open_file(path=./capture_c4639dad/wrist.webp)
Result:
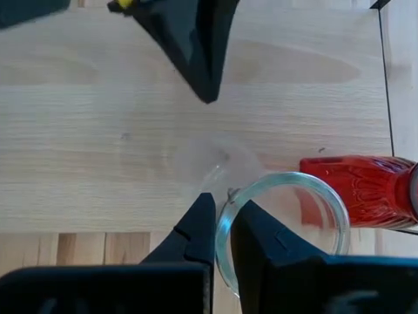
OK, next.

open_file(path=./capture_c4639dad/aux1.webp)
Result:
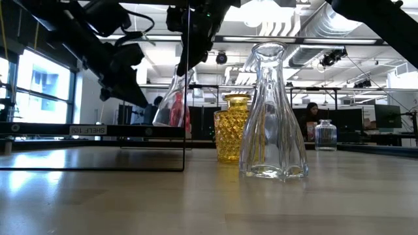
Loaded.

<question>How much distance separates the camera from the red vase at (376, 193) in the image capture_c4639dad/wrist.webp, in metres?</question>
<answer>0.168 m</answer>
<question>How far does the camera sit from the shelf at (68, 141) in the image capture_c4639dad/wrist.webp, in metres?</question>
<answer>0.232 m</answer>
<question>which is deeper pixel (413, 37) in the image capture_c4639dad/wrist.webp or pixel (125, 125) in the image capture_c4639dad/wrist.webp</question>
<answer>Pixel (413, 37) in the image capture_c4639dad/wrist.webp</answer>
